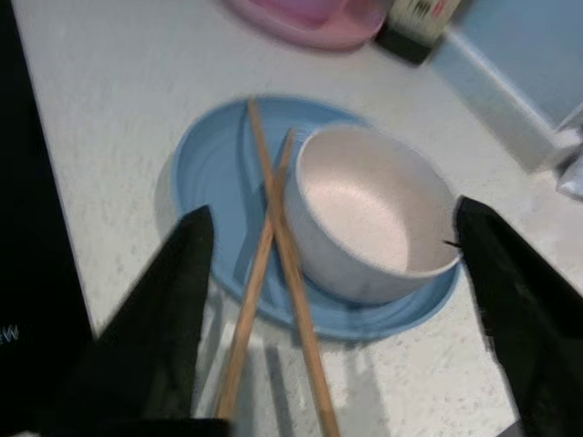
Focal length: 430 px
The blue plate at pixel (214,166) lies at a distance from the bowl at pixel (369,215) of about 11 cm.
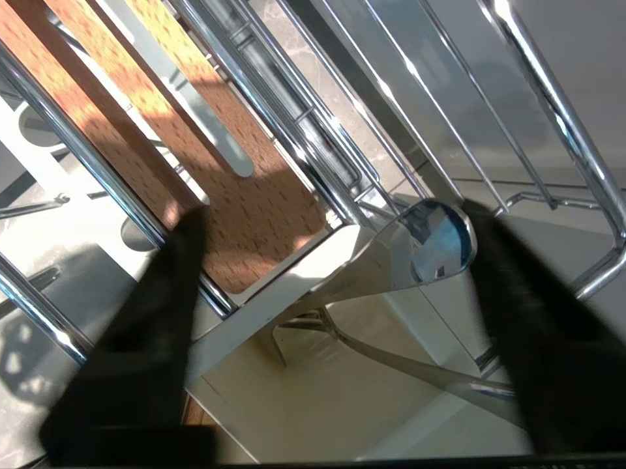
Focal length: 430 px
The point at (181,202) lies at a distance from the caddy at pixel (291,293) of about 5 cm.
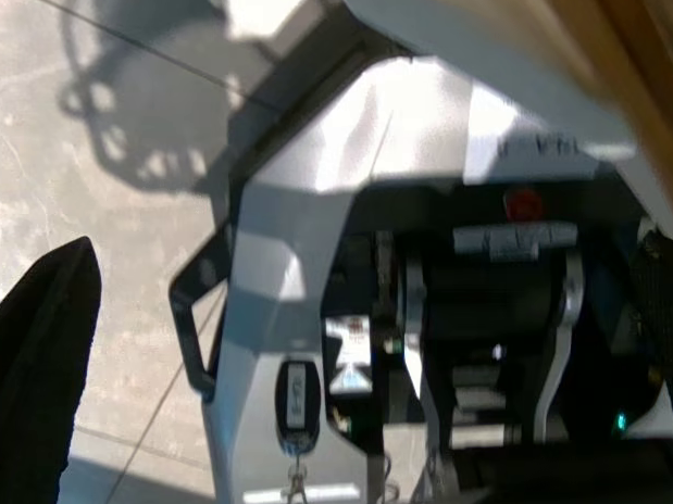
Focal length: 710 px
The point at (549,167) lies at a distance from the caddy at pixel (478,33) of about 40 cm.
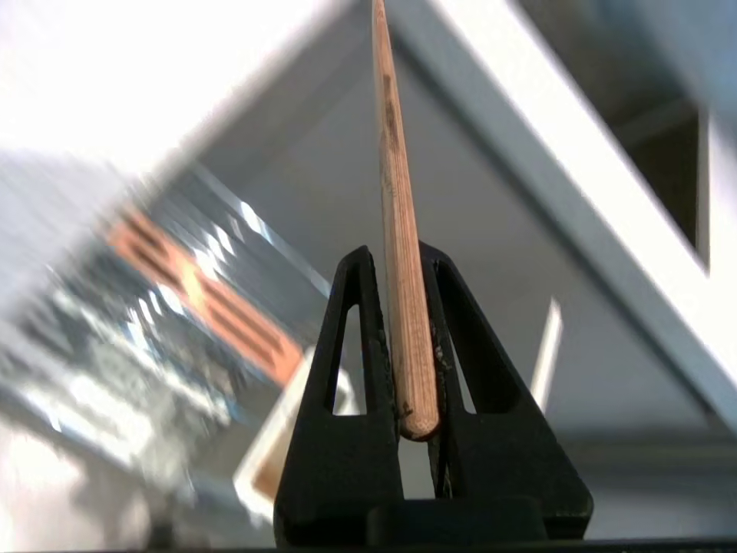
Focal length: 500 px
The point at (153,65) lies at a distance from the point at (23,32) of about 5 cm.
